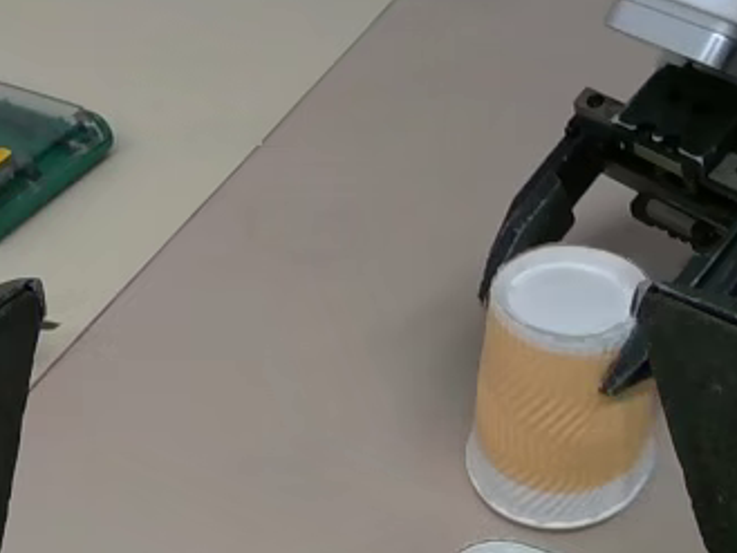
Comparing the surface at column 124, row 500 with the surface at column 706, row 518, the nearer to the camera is the surface at column 706, row 518.
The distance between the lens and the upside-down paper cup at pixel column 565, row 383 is 29.3 centimeters.
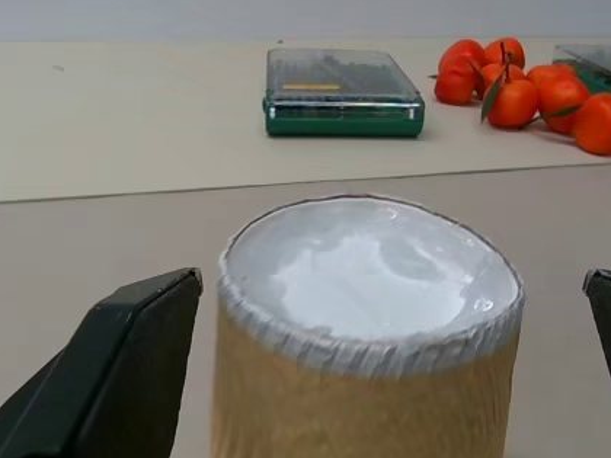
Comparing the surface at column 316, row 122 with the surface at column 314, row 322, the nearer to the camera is the surface at column 314, row 322.
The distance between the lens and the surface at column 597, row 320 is 9.6 centimeters.
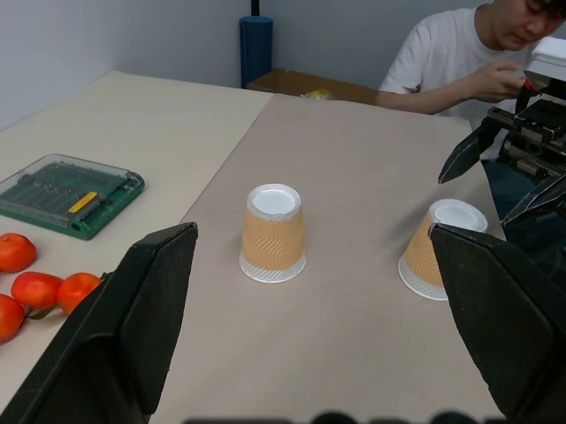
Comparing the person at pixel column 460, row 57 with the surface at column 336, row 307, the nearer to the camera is the surface at column 336, row 307.
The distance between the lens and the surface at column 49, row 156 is 51.0 centimeters.
